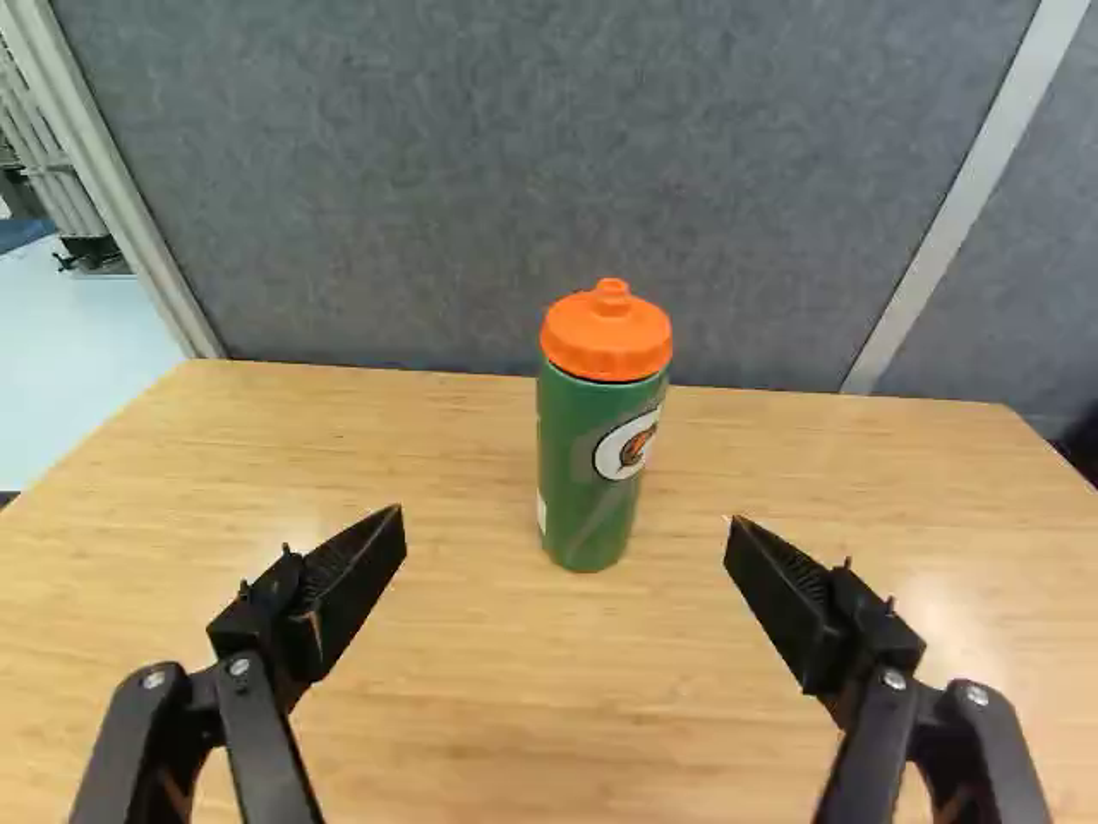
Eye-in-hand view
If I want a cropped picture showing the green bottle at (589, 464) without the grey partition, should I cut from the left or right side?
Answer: Left
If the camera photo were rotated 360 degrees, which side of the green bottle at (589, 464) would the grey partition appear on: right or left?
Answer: Left
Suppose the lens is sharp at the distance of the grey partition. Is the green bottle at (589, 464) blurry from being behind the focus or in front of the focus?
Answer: In front of the focus
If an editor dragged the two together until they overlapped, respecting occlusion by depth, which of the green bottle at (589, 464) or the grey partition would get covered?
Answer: The grey partition
